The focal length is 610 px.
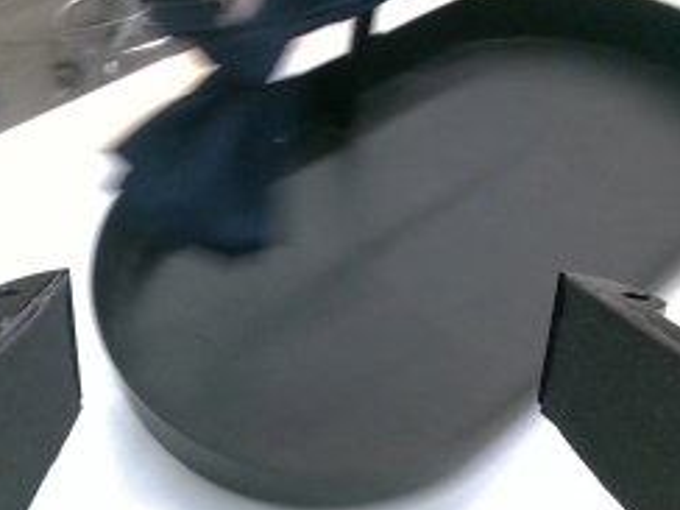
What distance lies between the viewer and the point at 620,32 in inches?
12.51

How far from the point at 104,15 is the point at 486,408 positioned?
168.8 cm

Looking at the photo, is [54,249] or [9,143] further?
[9,143]

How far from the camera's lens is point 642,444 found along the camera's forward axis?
8.6 centimetres

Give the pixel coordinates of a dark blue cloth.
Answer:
[232,151]

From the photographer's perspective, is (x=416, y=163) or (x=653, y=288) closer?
(x=653, y=288)

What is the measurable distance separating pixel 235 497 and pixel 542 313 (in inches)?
4.83

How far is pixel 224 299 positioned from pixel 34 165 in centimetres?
14.0

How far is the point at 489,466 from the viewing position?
0.185 metres

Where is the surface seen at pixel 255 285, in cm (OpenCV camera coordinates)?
(-3.2, 1.1, 22.4)

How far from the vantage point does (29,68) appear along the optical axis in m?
1.446

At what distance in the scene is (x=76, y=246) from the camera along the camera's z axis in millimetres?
232

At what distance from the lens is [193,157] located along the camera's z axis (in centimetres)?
21.1

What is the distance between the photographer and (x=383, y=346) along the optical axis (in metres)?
0.209

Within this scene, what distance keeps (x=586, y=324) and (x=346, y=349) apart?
11.8 cm

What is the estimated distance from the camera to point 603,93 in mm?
309

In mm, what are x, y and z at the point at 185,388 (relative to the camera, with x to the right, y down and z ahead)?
(-51, 44, 193)
